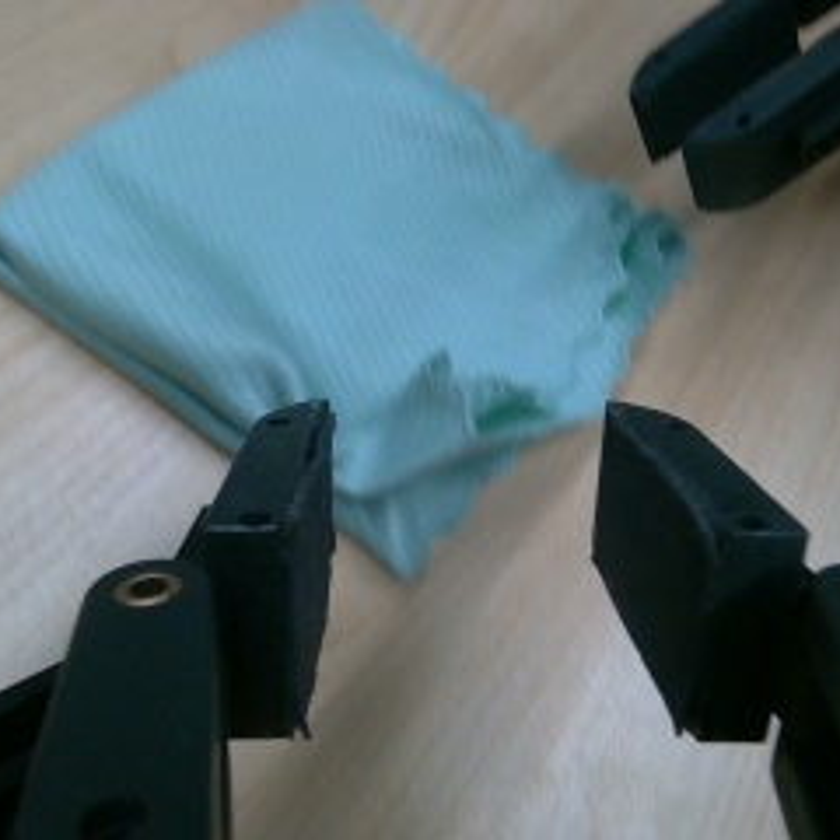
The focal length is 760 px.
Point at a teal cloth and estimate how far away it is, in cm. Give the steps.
Location: (306, 236)
Edge pixels: (130, 109), (569, 422)
Size in the image = √((569 - 130)² + (422 - 109)²) = 539 px
True size ≈ 12.4 cm
Distance from the camera = focal length × true size / size in the image = 760 × 12.4 / 539 = 17.5 cm
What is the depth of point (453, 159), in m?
0.203
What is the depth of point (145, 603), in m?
0.067
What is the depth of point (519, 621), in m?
0.145
